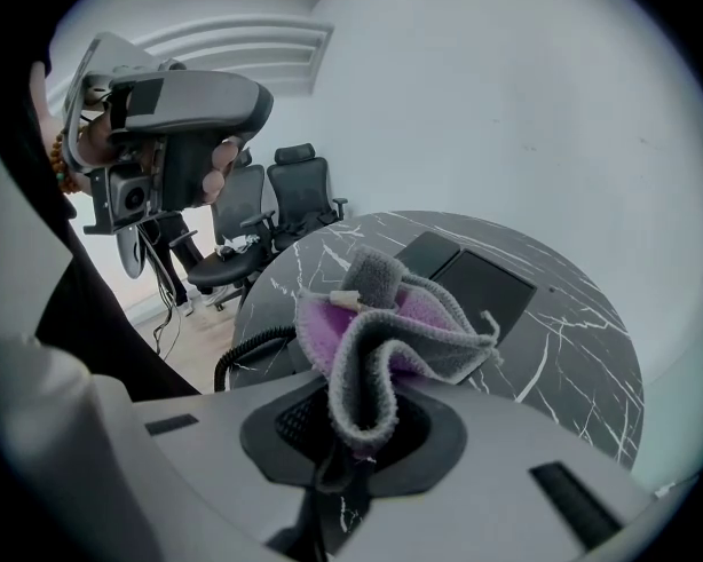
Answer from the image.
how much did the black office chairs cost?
i can't tell what they cost from a photo.
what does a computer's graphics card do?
it handles the work of drawing images and video for the screen.
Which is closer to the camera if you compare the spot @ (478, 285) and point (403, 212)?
the spot @ (478, 285)
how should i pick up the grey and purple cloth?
just pinch a fold of it and lift, since it's soft and won't be hurt by a firm grip.
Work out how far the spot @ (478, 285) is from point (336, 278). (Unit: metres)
0.213 m
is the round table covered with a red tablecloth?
no, there's no tablecloth on it.
